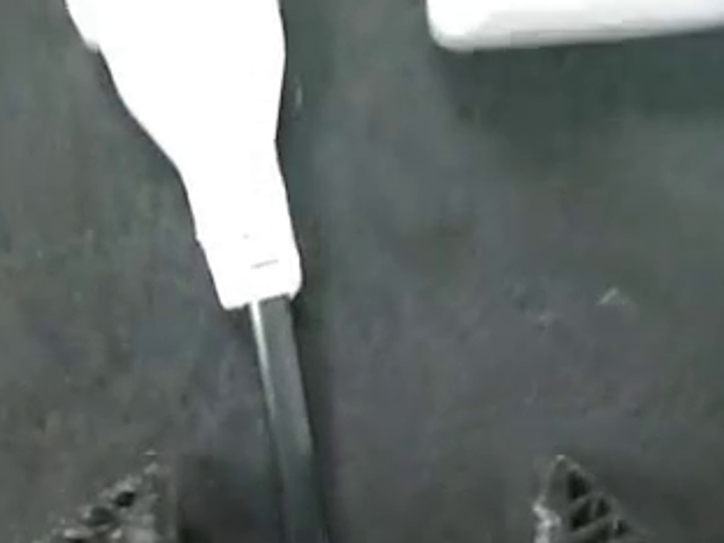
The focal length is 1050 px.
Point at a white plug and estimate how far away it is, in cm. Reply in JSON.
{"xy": [182, 15], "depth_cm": 11.6}
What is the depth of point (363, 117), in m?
0.13
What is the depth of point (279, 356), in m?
0.12
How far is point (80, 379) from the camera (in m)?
0.13
